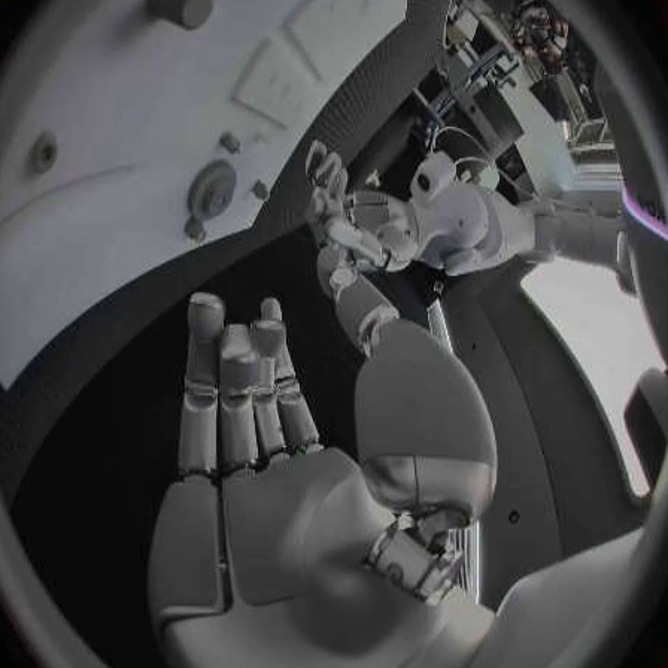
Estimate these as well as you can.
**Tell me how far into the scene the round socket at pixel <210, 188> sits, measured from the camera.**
The camera is 0.156 m from the round socket at pixel <210, 188>.

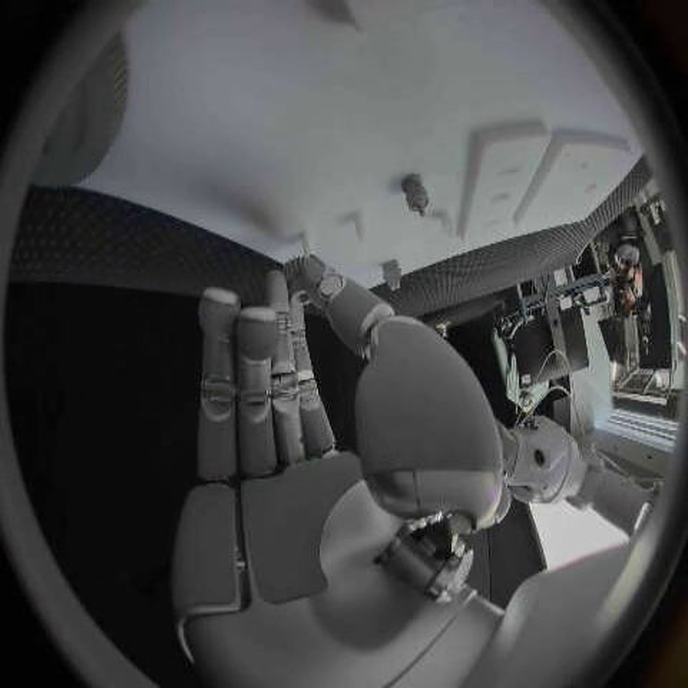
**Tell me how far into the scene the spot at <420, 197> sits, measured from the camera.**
The camera is 0.096 m from the spot at <420, 197>.

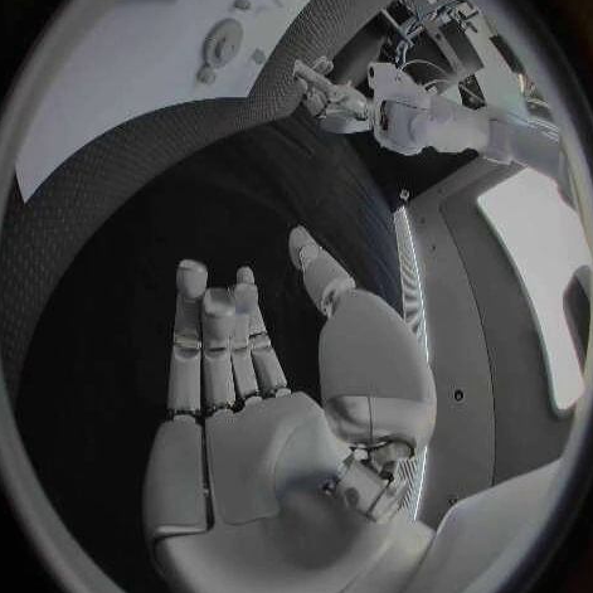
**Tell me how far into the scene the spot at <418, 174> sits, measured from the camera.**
The camera is 2.234 m from the spot at <418, 174>.

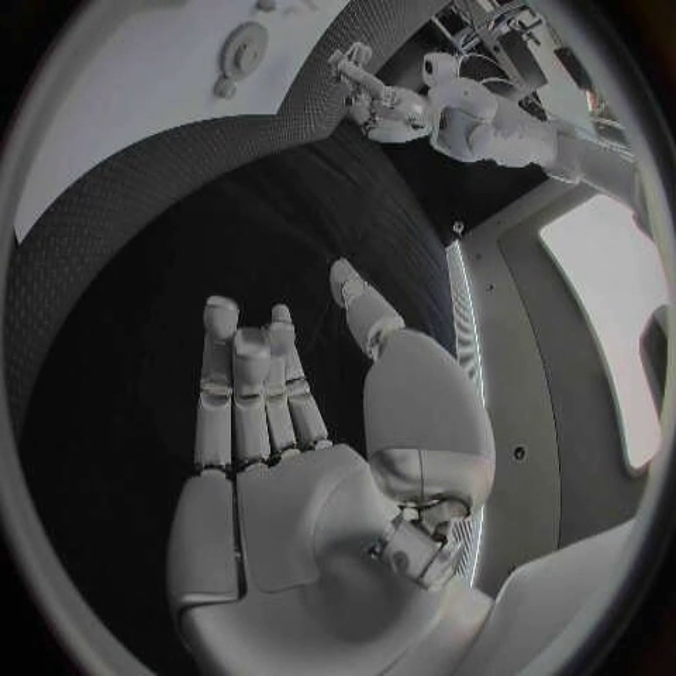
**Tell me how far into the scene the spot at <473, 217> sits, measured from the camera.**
The camera is 2.322 m from the spot at <473, 217>.

